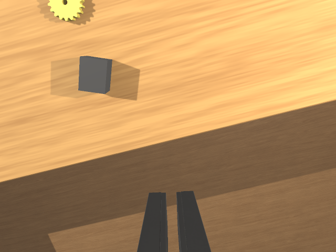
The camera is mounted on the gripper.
(1) For this image, determine the depth of the block at (94, 74).
A) 55.8 cm
B) 29.9 cm
C) 16.1 cm
D) 104.1 cm
Solution: B
(2) Report the depth value at the gear at (67, 9).
A) 29.5 cm
B) 42.7 cm
Solution: A
(3) If you measured straight from the gear at (67, 9) to the block at (94, 74) with a ruler, what would you get?
A) 22.5 cm
B) 11.3 cm
C) 8.1 cm
D) 16.0 cm
Solution: C
(4) What is the depth value of the surface at (47, 179)?
A) 223.1 cm
B) 104.6 cm
C) 475.7 cm
Solution: B
(5) I want the depth gap: how far behind the surface at (276, 118) is the surface at (249, 247)?
A) 34.3 cm
B) 12.2 cm
C) 24.3 cm
D) 17.3 cm
Solution: D
(6) Compare the depth of the surface at (51, 112) and the surface at (112, 189). Which is farther?
A) the surface at (51, 112)
B) the surface at (112, 189)
Solution: B
